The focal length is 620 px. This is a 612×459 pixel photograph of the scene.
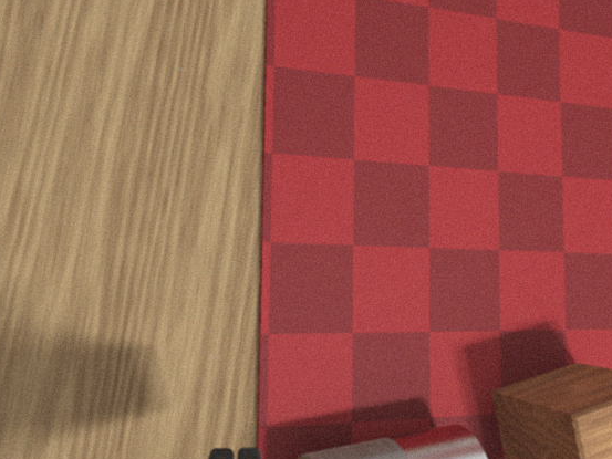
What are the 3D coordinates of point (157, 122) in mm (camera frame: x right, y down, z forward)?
(-43, -31, 176)

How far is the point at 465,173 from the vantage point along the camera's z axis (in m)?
0.209

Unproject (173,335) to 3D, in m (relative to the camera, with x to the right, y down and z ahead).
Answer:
(-0.038, 0.030, 0.174)

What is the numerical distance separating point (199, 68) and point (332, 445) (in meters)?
0.119

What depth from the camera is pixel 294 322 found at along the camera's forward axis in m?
0.185

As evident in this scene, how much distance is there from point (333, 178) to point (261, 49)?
1.79 inches

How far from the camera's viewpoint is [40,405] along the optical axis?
0.161m

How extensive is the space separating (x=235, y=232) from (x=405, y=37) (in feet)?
0.285

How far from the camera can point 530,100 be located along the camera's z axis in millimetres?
221

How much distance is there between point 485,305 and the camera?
0.209 meters

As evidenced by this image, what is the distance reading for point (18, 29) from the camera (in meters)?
0.165

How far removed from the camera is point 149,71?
0.579 ft

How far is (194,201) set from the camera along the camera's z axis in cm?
17.9
